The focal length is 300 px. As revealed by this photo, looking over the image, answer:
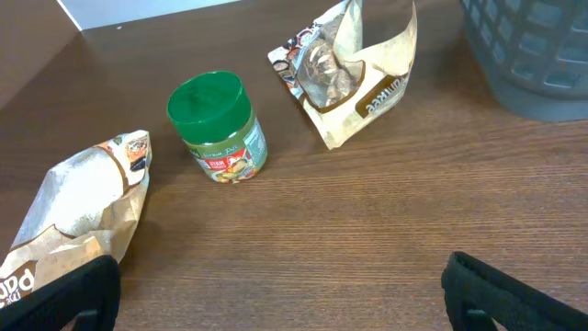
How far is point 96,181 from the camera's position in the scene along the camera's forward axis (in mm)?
276

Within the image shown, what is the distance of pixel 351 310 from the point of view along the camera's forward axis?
20.2cm

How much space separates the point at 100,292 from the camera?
71mm

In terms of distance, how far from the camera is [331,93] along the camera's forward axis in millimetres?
306

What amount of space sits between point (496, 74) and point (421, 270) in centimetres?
20.3

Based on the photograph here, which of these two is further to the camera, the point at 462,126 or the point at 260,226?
the point at 462,126

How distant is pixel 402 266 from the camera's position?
0.21m

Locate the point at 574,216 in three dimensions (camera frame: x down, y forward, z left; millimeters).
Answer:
(36, 210, -199)

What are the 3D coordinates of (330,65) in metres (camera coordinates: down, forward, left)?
(-0.107, 0.318, -0.038)

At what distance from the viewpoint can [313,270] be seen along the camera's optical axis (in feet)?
0.73

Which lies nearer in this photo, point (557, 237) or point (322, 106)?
point (557, 237)

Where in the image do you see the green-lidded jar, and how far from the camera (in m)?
[218, 126], 0.231 m

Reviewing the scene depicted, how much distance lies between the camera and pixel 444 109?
0.30 meters

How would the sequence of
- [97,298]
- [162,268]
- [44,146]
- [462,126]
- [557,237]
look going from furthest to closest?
[44,146]
[462,126]
[162,268]
[557,237]
[97,298]

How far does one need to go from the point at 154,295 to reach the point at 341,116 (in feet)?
0.73

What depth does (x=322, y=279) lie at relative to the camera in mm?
218

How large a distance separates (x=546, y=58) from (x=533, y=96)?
4.3 cm

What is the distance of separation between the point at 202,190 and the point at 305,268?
0.428ft
